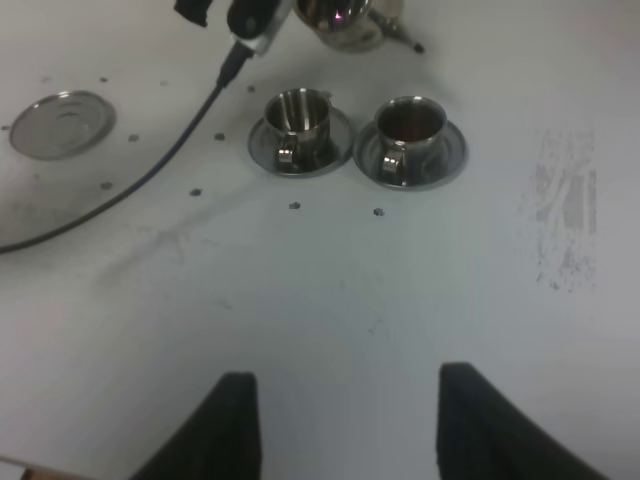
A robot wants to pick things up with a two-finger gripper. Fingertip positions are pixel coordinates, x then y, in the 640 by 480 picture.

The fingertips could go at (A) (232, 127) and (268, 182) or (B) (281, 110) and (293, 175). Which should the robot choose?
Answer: B

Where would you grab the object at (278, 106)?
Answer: [[250, 146], [345, 132]]

